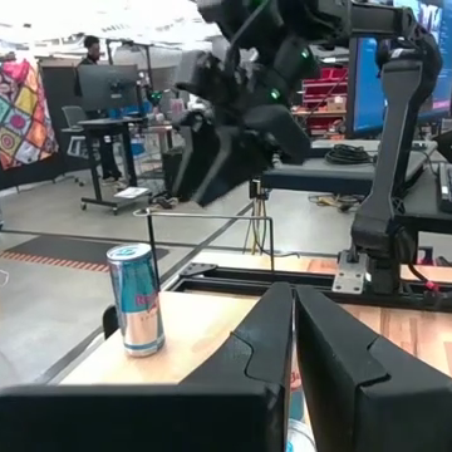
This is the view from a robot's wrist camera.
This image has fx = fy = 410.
1. Work out how long the silver-and-blue can is.
14.5cm
2. Width across the silver-and-blue can, please.
4.8cm
